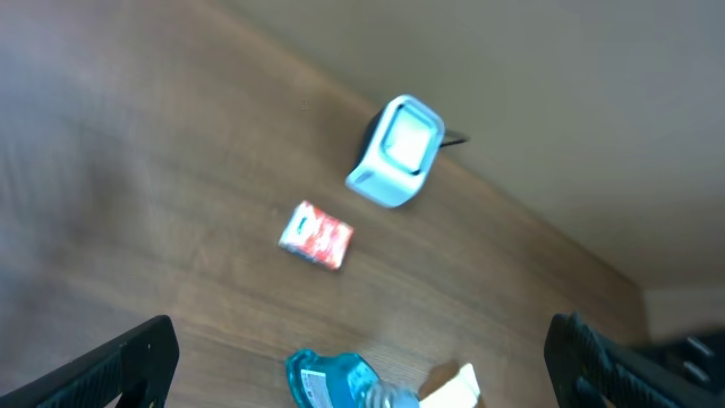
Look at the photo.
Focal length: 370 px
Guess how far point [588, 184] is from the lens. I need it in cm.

About 63.2 centimeters

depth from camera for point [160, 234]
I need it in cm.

About 36.5 centimeters

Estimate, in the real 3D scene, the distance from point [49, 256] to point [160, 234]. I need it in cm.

About 8.7 centimeters

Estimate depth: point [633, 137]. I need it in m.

About 0.528 meters

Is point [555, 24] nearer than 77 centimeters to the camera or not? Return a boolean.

True

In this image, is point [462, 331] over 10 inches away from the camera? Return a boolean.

True

